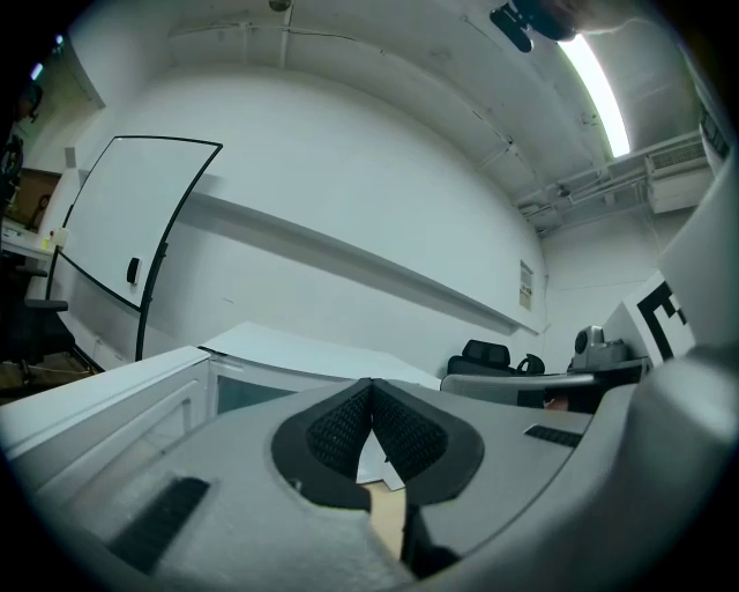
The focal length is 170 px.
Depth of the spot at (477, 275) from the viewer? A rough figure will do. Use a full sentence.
Measured from the camera, the spot at (477, 275) is 1279 millimetres away.

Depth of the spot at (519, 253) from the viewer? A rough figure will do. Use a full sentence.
Measured from the camera, the spot at (519, 253) is 1620 millimetres away.

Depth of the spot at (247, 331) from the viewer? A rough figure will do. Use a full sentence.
Measured from the camera, the spot at (247, 331) is 309 millimetres away.

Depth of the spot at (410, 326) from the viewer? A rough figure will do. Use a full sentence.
Measured from the camera, the spot at (410, 326) is 1161 millimetres away.

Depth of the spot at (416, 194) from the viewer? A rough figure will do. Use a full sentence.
Measured from the camera, the spot at (416, 194) is 1122 millimetres away.

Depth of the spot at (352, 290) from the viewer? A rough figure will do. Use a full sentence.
Measured from the camera, the spot at (352, 290) is 1048 millimetres away.

